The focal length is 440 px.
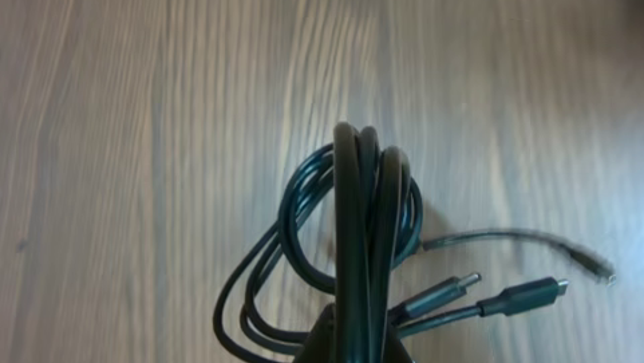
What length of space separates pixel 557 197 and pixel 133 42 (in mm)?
377

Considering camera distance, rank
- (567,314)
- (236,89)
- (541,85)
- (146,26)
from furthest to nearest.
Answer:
(146,26) → (236,89) → (541,85) → (567,314)

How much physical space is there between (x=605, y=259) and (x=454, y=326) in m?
0.117

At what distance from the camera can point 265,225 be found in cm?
34.5

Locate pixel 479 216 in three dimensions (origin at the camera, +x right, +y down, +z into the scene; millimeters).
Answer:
(116, 26, 312)

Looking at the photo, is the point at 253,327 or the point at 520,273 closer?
the point at 520,273

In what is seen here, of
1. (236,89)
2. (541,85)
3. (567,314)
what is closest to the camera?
(567,314)

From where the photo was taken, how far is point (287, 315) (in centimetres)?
33.1

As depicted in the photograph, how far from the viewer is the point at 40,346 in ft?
1.218

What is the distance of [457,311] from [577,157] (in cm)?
14.3

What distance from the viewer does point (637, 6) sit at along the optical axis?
30.8 centimetres

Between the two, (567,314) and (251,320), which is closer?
(567,314)

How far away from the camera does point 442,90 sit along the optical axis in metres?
0.331

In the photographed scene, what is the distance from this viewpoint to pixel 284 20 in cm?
36.9

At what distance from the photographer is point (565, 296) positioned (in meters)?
0.291

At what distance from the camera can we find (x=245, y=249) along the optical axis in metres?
0.346

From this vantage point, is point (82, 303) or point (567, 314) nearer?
point (567, 314)

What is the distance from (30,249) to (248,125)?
0.701 feet

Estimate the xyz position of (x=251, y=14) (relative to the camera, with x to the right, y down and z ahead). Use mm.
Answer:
(-60, -144, 377)

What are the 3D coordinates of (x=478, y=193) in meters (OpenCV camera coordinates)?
(0.116, 0.009, 0.314)

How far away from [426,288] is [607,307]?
0.125m

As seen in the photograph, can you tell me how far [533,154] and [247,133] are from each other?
22.4cm

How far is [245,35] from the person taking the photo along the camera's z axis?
37.5 centimetres
